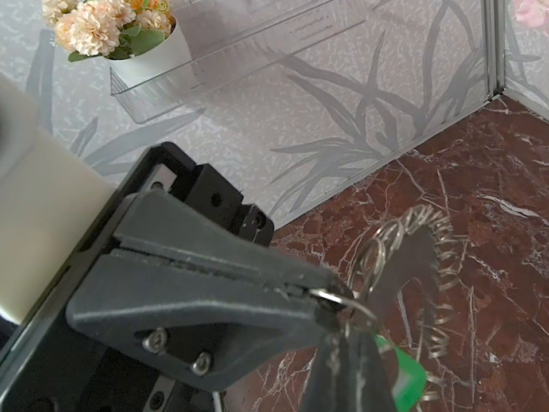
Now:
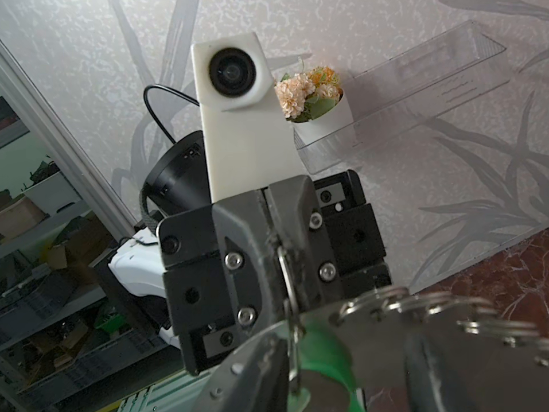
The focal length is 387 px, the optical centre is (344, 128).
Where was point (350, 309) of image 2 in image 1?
moved
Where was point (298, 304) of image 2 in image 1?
moved
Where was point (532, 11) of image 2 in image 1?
out of view
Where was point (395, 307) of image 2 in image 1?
moved
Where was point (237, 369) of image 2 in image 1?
moved
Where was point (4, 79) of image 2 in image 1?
out of view
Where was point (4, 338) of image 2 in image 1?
out of view
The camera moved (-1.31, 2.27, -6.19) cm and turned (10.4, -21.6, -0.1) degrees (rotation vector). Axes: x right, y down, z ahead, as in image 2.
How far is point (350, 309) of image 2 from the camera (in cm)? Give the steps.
Match in image 1: it moved, so can't triangulate
Depth ~ 10.1 cm
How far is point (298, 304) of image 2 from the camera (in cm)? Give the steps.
Match in image 1: it moved, so can't triangulate
Depth ~ 10.5 cm
